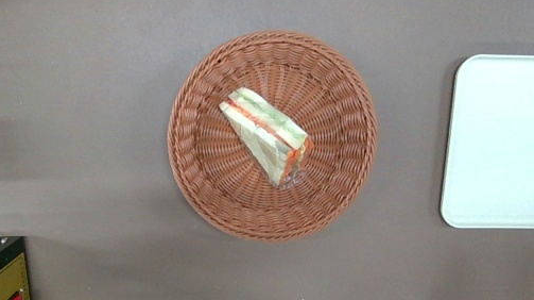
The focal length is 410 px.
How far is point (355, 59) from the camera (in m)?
0.608
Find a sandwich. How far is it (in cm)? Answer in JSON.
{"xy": [264, 134], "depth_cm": 52.6}
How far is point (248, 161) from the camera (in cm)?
62.2
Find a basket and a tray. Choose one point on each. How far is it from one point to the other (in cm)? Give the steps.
Basket: pixel (199, 172), depth ≈ 61.4 cm
Tray: pixel (506, 140), depth ≈ 62.9 cm
Difference in the image plane ≈ 47.5 cm
Depth difference = 62.9 − 61.4 = 1.5 cm
Total distance = √(difference in the image plane² + depth difference²) = √(47.5² + 1.5²) = 47.5 cm
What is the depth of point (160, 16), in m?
0.592
